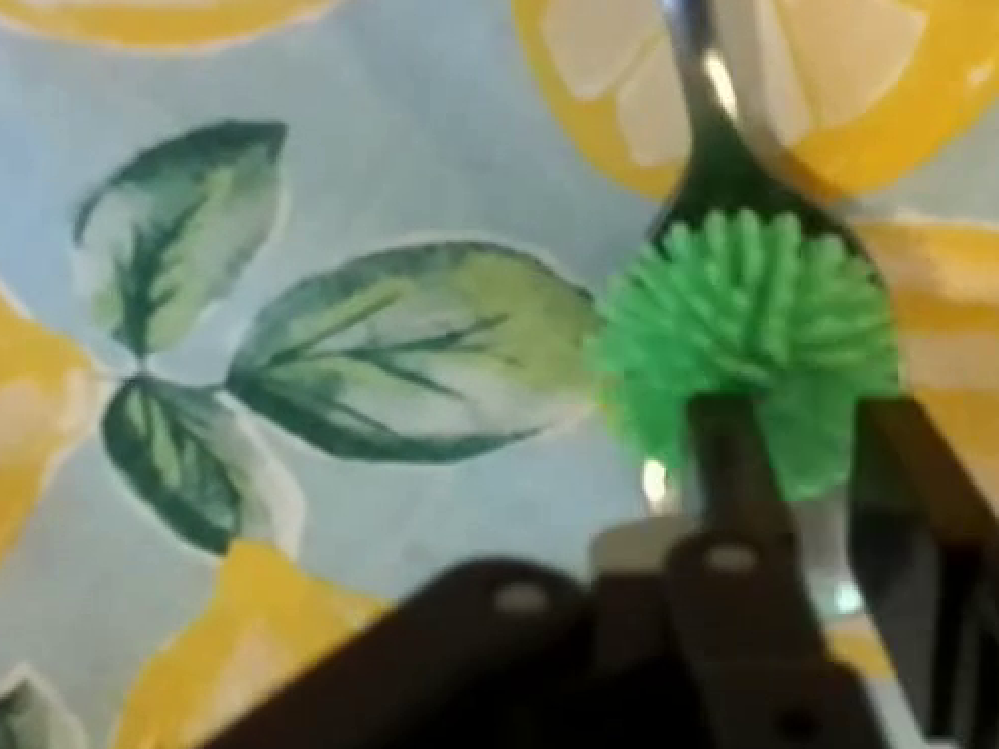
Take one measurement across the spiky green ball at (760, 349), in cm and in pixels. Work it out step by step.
True span ≈ 4.0 cm
Edge pixels: (600, 313), (899, 381)
Apparent span = √((899 − 600)² + (381 − 313)²) = 307 px
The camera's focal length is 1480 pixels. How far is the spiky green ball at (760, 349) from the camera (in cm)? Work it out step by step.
Depth = focal length × true span / apparent span = 1480 × 4.0 / 307 = 19.3 cm
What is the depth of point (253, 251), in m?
0.207
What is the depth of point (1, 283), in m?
0.210
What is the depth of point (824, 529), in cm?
18.7
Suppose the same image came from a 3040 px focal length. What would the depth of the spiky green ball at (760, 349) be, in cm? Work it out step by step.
Depth = focal length × true span / apparent span = 3040 × 4.0 / 307 = 39.6 cm
